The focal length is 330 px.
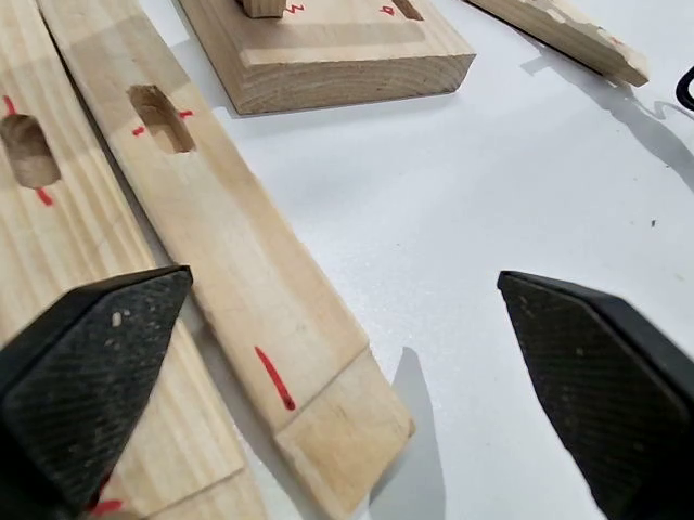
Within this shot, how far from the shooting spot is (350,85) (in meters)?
0.169

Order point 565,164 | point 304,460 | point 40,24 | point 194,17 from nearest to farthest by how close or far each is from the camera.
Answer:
point 304,460
point 40,24
point 194,17
point 565,164

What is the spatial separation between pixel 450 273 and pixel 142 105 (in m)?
0.144

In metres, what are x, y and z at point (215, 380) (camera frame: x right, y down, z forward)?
(-0.040, 0.034, 0.100)

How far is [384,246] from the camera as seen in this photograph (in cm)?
14.3

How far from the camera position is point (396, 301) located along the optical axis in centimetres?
13.3

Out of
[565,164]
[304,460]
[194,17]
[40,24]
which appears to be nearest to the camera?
[304,460]

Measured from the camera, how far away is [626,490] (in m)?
0.056

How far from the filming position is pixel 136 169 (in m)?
0.110

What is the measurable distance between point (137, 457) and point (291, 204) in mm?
98

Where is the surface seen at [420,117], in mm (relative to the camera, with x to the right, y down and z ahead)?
(44, -88, 192)

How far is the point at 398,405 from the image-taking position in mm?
104

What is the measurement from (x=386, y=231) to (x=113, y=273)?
0.334 feet

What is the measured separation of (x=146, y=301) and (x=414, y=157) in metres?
0.146

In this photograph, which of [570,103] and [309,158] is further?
[570,103]

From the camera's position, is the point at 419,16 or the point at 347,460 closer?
the point at 347,460

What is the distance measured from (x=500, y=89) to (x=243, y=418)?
0.849 ft

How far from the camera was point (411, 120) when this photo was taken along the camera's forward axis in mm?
188

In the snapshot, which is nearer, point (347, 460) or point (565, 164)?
point (347, 460)

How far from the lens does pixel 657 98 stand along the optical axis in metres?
0.309

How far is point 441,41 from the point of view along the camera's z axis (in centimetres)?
18.9

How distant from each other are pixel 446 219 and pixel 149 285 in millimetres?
131

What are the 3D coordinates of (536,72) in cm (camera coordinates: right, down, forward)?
(15.2, -15.6, 26.0)
